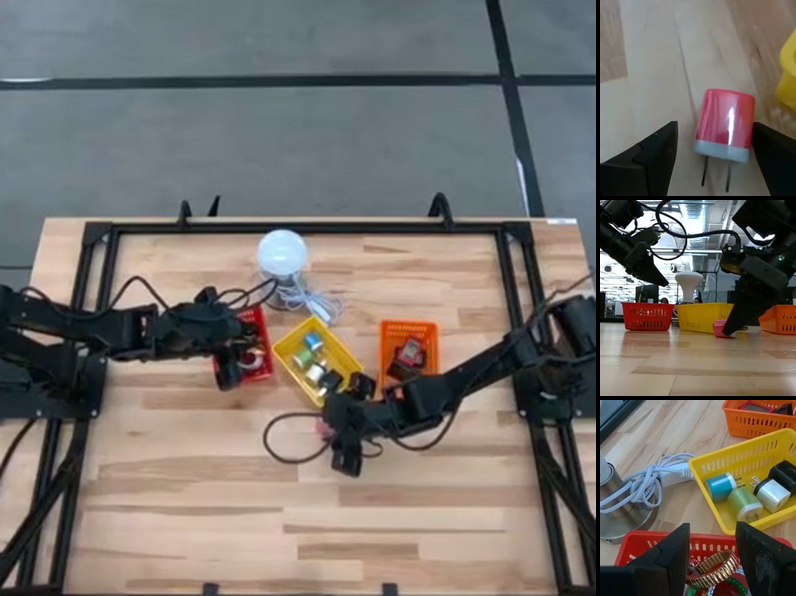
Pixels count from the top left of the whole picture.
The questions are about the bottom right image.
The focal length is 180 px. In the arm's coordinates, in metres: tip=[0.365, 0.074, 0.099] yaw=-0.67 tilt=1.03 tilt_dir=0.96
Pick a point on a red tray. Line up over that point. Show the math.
Red tray: pixel (645, 544)
Going straight down, the gripper lands at: (718, 578)
Gap right in the image ~ -0.070 m
Gap up in the image ~ 0.022 m
Image right, in the arm's axes = (cos(yaw), sin(yaw)) = (cos(-0.67), sin(-0.67)) = (0.784, -0.621)
Image up, in the arm's axes = (-sin(yaw), cos(yaw)) = (0.621, 0.784)
Move = gap right * image right + gap up * image up = -0.070 * (0.784, -0.621) + 0.022 * (0.621, 0.784) = (-0.041, 0.061) m
Goal = tip + move = (0.365, 0.074) + (-0.041, 0.061) = (0.324, 0.135) m
Length of the move = sqrt((-0.041)**2 + 0.061**2) = 0.073 m
Lined up before the move (within 0.02 m)? 0.073 >= 0.02, so no
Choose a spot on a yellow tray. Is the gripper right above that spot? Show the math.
Yellow tray: pixel (752, 444)
Going straight down, the gripper lands at: (718, 578)
Gap right in the image ~ 0.057 m
Gap up in the image ~ 0.151 m
Image right, in the arm's axes = (cos(yaw), sin(yaw)) = (cos(-0.67), sin(-0.67)) = (0.784, -0.621)
Image up, in the arm's axes = (-sin(yaw), cos(yaw)) = (0.621, 0.784)
Move = gap right * image right + gap up * image up = 0.057 * (0.784, -0.621) + 0.151 * (0.621, 0.784) = (0.138, 0.083) m
Goal = tip + move = (0.365, 0.074) + (0.138, 0.083) = (0.503, 0.157) m
Length of the move = sqrt(0.138**2 + 0.083**2) = 0.161 m
Lined up (within 0.02 m)? 0.161 >= 0.02, so no
